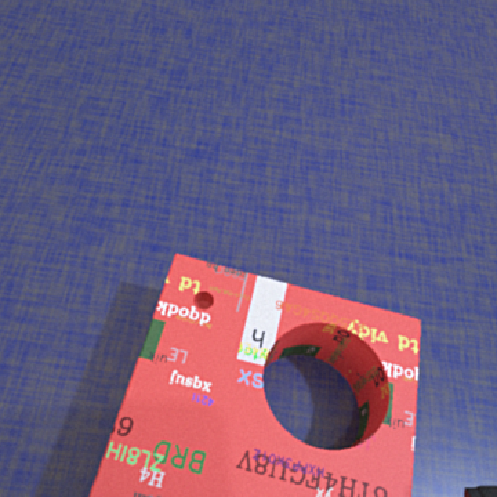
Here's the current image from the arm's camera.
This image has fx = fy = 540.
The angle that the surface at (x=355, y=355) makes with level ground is 90 degrees.
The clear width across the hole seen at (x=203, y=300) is 0.006m.
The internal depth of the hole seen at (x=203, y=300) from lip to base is 0.006m.
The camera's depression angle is 57 degrees.
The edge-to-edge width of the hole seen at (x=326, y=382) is 0.036m.
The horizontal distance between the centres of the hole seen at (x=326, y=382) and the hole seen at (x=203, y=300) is 0.042m.
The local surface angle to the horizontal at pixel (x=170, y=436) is 0 degrees.
